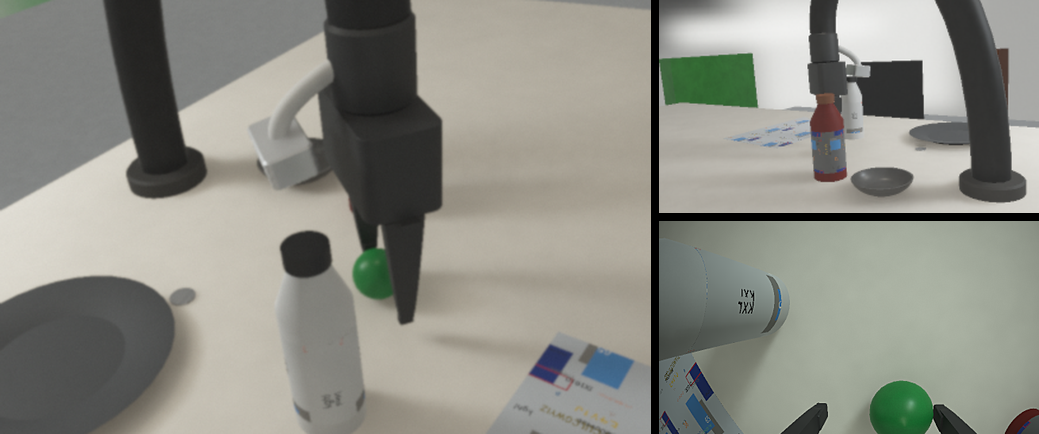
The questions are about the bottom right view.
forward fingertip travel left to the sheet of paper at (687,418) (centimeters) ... 1.0
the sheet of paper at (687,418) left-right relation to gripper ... left
